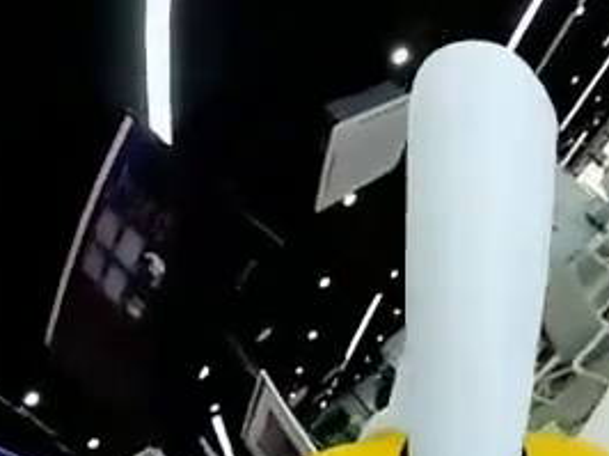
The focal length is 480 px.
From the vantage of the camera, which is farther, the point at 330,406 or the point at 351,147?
the point at 330,406

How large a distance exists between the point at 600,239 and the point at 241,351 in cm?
336.5

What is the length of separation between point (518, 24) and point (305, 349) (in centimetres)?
407.0

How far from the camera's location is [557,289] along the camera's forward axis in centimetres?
217.6

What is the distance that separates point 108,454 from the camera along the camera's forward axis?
14.593 feet

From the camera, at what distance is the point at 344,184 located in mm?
3792

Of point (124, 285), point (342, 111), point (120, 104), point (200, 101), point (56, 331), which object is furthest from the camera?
point (342, 111)

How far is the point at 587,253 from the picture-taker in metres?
3.06

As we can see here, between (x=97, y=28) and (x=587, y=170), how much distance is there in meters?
4.88

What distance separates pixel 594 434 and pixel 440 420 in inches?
22.83

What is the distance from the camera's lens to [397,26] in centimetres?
331.4

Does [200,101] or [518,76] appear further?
[200,101]

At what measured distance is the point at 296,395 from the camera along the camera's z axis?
17.536 ft

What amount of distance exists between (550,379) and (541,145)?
8.389ft

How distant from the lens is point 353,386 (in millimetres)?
5153

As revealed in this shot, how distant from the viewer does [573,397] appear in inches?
74.87

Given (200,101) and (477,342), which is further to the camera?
(200,101)

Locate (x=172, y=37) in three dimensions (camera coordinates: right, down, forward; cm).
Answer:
(-59.1, -75.7, 185.2)

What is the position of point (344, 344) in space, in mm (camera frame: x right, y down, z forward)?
(406, 1283, 5226)

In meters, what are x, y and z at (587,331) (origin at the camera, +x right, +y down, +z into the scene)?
(1.267, 0.493, 1.896)

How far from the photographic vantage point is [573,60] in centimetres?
474.5

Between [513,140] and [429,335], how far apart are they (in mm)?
38

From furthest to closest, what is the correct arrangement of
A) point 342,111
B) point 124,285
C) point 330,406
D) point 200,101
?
point 330,406 → point 342,111 → point 200,101 → point 124,285
